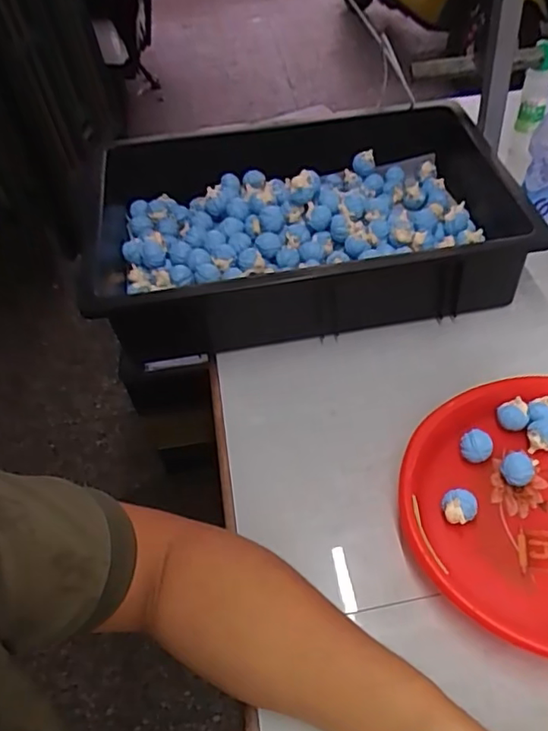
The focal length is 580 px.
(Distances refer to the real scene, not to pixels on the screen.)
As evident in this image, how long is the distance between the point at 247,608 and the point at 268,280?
0.970ft

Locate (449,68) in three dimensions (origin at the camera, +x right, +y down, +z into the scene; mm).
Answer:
(215, -352, 738)

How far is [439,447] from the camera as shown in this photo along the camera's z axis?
0.482 metres

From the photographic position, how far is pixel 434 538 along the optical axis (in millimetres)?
443

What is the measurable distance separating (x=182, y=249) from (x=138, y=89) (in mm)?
2294

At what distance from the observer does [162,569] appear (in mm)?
376

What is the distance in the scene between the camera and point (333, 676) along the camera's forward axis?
31.5cm

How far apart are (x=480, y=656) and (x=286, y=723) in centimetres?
14.4

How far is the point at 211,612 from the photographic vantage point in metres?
0.351

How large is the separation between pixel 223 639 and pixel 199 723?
0.830 metres

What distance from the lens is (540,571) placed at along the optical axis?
1.339 ft

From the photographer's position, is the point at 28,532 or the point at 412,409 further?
the point at 412,409

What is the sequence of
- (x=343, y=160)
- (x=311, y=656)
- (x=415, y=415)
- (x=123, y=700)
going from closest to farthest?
(x=311, y=656), (x=415, y=415), (x=343, y=160), (x=123, y=700)

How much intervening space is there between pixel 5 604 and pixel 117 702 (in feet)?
3.001

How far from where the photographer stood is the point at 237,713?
0.992 m

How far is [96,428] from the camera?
1.538 m

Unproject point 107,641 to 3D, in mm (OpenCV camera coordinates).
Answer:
(-324, 541, 1102)

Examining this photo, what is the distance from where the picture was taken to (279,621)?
339 mm

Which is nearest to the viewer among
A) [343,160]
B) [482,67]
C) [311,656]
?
[311,656]

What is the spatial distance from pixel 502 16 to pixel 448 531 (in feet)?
1.815

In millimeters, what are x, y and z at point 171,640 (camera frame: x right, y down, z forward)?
(-68, 183, 370)

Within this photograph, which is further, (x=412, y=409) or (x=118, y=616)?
(x=412, y=409)
